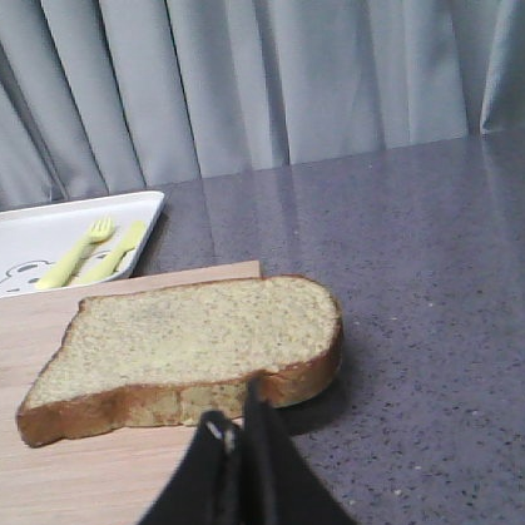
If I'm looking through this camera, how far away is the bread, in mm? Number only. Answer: 288
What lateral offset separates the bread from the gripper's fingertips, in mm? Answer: left by 20
